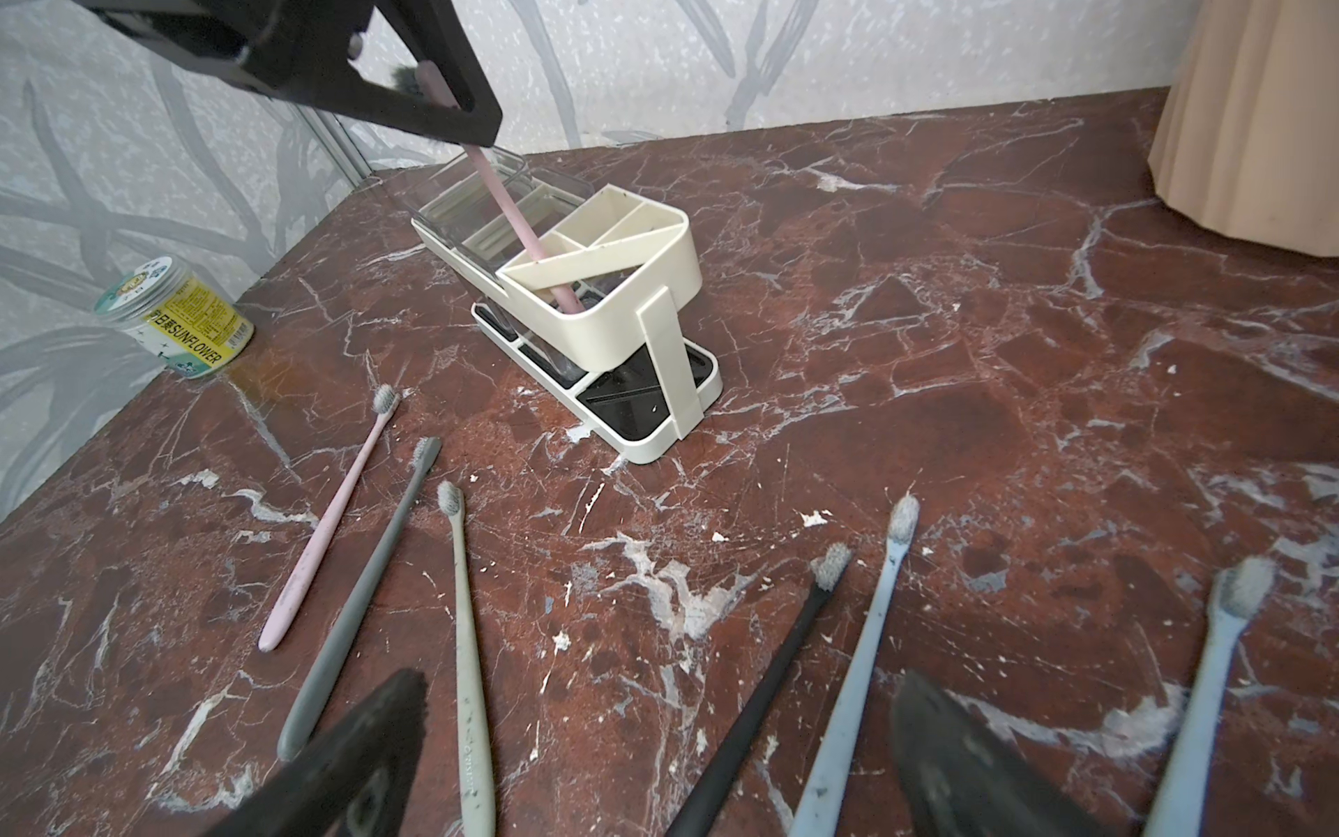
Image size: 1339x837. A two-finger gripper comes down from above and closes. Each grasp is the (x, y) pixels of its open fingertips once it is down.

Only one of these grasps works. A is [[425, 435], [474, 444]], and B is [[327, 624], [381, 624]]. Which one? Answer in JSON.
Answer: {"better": "B", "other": "slips"}

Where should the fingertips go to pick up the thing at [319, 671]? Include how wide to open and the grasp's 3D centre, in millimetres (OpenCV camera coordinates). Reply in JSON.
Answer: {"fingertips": [[345, 578], [408, 574]], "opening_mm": 47, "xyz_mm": [-172, 89, 292]}

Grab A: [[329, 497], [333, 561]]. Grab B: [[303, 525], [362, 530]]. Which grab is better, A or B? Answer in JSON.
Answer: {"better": "B", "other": "slips"}

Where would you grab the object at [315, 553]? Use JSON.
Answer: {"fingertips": [[315, 502], [372, 508]]}

